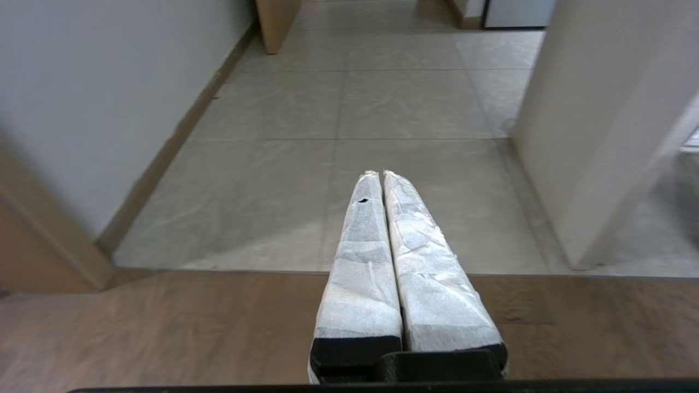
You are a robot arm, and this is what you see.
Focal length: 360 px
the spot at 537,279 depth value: 35.5 in
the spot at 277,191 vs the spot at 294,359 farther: The spot at 277,191
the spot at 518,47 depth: 76.5 in
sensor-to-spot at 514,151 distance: 50.4 in
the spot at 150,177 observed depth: 46.6 in
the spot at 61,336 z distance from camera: 32.9 in
